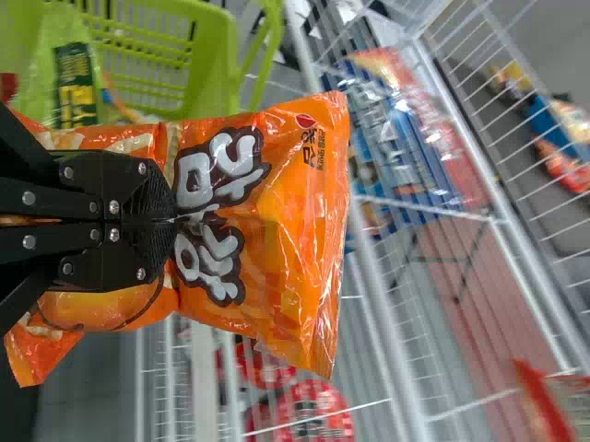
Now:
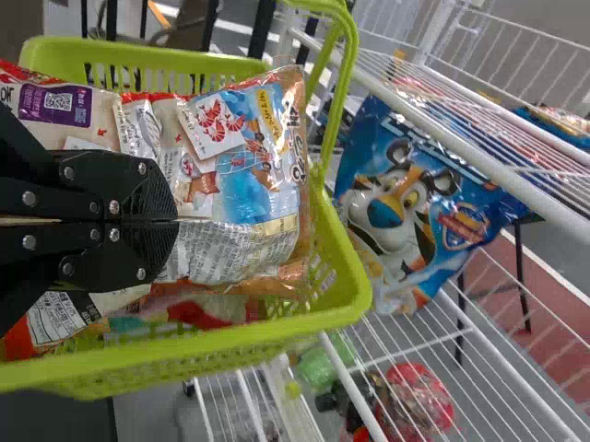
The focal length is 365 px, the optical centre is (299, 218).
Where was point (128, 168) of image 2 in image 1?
on the gripper
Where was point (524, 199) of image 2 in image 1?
[353, 236]
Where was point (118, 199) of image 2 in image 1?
on the gripper
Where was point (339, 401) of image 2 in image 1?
hidden
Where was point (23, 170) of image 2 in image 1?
on the gripper
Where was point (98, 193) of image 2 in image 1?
on the gripper
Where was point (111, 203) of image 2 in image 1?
on the gripper
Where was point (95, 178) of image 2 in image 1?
on the gripper
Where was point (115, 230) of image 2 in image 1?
on the gripper
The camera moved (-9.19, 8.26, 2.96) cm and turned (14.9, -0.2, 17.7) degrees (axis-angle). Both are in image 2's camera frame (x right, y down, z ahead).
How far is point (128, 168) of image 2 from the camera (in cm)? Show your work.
Same point in image 1: it moves with the camera, so can't triangulate
Depth ≈ 13.8 cm
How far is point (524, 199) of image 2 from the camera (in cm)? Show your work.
Same point in image 1: (353, 236)
Lens distortion: small
Without the rotation = (353, 236) rotated by (-14.9, 0.2, -17.7) degrees = (375, 314)
Parallax in x = 375 - 524 = -149 px
Pixels from centre = 375 - 299 = 76 px
Depth = (focal length · move right - pixels from centre · move ahead) / parallax = (365 · (-9.19) - 76 · 2.96) / (-149) = (-3354.35 - 224.96) / (-149) = -3579.31 / (-149) = 24.0 cm
